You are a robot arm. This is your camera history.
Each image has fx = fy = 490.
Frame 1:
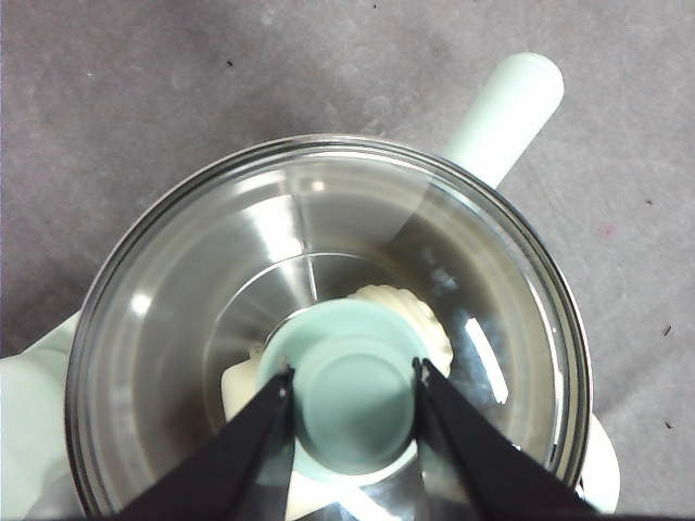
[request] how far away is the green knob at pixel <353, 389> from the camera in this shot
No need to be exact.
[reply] 4 inches
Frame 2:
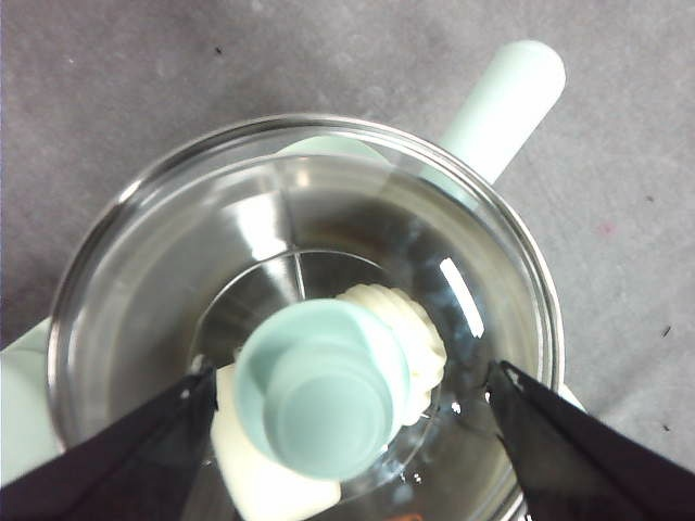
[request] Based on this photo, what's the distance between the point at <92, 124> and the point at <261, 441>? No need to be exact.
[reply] 10 inches
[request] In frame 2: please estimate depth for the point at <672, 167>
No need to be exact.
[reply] 13 inches
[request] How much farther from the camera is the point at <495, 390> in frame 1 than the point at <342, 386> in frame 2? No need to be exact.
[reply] 2 inches
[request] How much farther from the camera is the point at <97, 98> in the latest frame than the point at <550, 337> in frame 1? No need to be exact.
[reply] 5 inches
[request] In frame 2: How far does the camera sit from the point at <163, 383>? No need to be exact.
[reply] 7 inches
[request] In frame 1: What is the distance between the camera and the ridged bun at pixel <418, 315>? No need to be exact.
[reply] 7 inches
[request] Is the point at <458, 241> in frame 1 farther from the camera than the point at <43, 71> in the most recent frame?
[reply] No
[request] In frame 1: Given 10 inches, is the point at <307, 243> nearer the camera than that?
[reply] Yes
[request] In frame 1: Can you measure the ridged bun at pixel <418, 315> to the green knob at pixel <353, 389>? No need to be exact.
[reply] 3 inches
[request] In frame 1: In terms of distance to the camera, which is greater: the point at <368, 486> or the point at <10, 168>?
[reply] The point at <10, 168>
